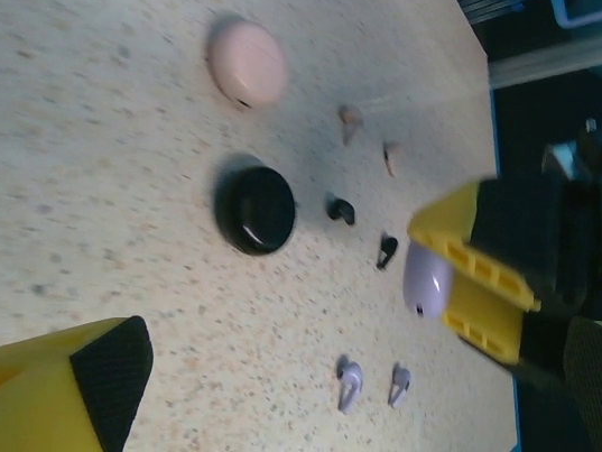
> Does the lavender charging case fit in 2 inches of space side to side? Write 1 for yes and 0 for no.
1
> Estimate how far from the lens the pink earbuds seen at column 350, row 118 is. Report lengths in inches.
Roughly 13.8 inches
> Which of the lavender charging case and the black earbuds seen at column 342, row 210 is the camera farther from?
The black earbuds
